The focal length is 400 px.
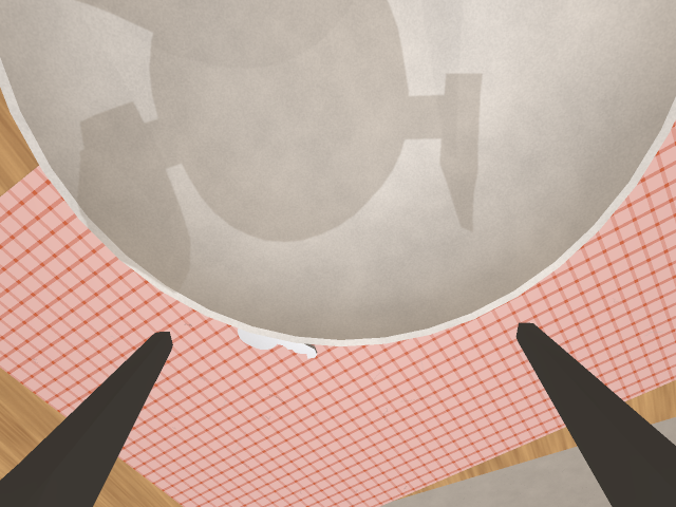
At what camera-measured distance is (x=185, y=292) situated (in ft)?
0.46

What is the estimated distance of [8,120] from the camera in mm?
160

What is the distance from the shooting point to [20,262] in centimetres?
18.6

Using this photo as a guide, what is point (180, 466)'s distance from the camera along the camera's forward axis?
0.25 meters

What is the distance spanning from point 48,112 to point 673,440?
1652 millimetres

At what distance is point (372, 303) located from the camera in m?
0.16

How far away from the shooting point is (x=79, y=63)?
0.13 m

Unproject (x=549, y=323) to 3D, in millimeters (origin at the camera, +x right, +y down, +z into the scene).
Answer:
(111, 37, 207)

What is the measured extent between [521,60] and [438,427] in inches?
7.76

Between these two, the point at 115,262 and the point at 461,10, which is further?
the point at 115,262

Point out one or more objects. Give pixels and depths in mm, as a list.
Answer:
- bowl (341,146): 163 mm

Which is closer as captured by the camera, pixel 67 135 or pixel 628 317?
pixel 67 135

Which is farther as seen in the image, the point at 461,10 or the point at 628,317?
the point at 628,317

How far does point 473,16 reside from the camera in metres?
0.14

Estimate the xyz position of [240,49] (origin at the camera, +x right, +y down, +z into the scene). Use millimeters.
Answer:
(-36, -76, 147)

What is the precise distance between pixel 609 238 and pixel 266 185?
6.34 inches

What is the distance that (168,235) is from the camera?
146 millimetres

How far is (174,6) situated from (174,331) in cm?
14.4
